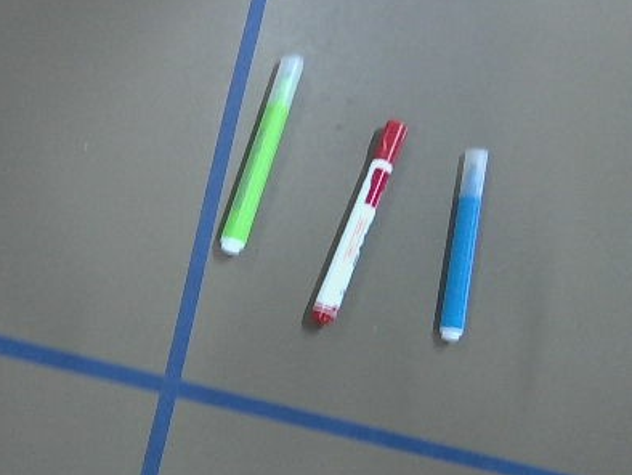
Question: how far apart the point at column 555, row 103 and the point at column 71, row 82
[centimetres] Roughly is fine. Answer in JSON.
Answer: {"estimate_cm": 37}

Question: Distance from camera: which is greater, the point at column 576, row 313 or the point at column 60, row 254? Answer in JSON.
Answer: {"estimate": "point at column 576, row 313"}

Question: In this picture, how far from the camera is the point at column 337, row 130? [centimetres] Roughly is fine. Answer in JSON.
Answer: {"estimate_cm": 51}

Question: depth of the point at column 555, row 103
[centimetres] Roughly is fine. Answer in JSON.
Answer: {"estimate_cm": 60}

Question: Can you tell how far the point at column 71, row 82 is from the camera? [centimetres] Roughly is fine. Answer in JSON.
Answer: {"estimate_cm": 43}

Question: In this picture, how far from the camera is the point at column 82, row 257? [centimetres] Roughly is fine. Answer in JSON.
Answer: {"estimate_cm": 42}

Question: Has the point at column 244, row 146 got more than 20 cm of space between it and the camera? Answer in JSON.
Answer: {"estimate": true}

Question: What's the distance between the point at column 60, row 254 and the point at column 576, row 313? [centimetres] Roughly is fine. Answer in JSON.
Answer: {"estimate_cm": 38}

